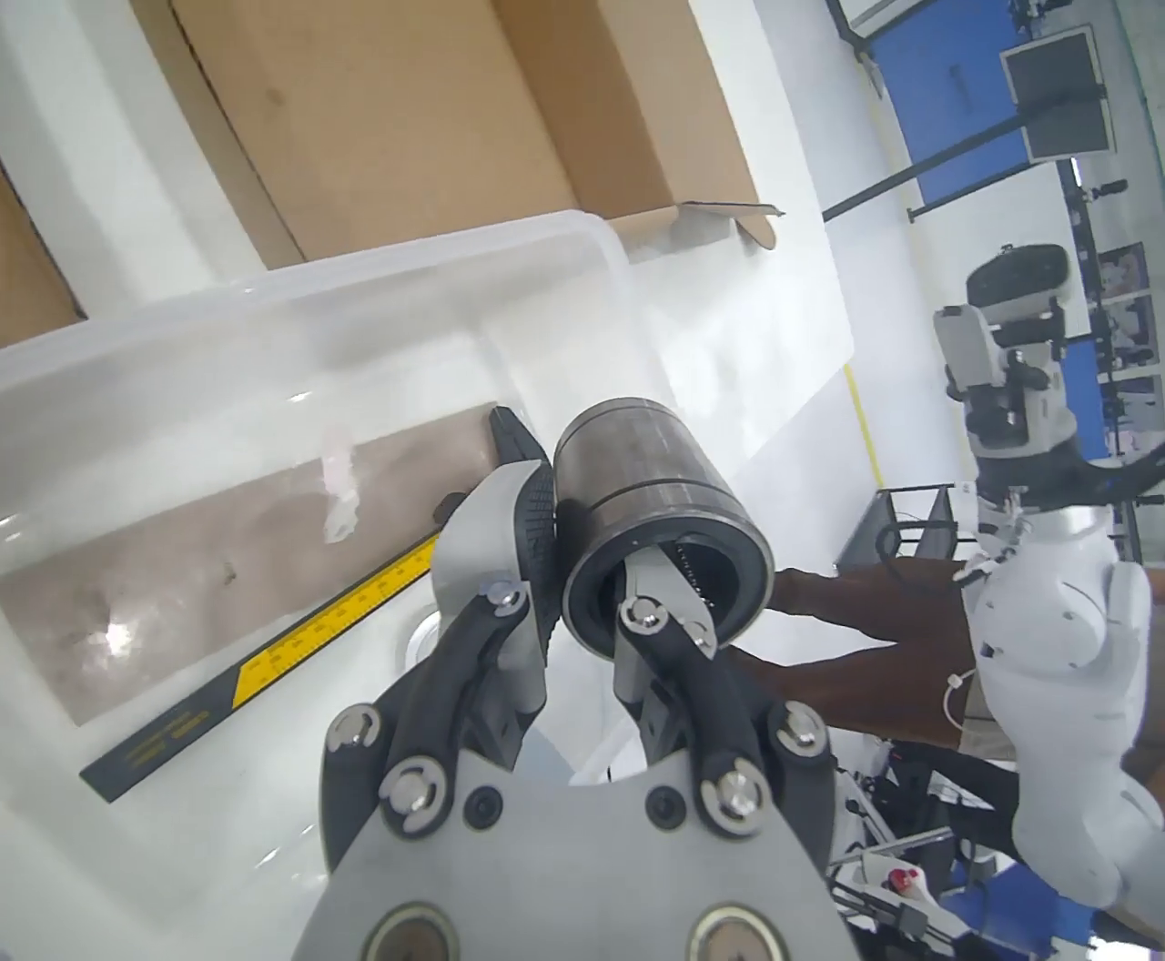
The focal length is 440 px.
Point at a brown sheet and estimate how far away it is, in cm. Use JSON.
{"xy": [127, 609], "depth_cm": 15.2}
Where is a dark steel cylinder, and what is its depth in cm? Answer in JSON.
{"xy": [637, 481], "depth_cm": 11.5}
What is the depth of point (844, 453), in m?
2.206
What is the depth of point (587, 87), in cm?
24.8
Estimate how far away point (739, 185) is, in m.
0.416
